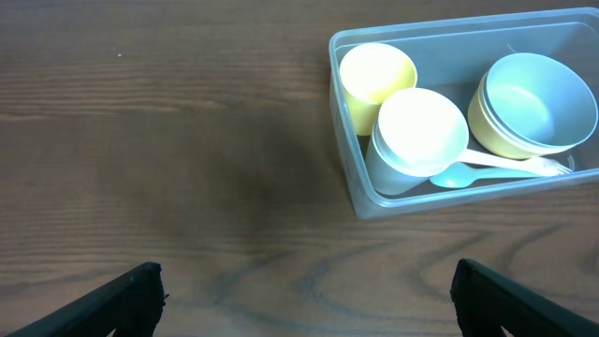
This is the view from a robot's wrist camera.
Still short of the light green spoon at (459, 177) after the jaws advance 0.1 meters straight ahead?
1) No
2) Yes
2
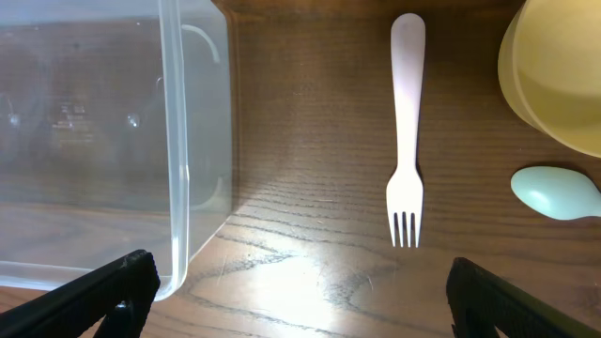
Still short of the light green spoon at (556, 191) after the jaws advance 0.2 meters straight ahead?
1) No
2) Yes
1
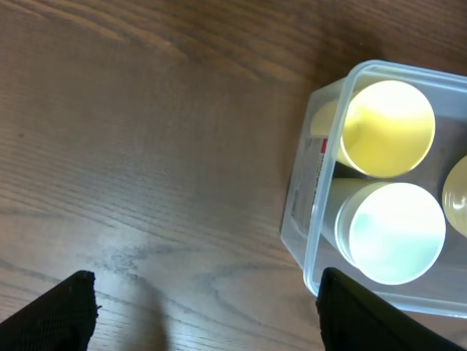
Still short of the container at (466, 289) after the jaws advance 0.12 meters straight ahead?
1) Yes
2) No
1
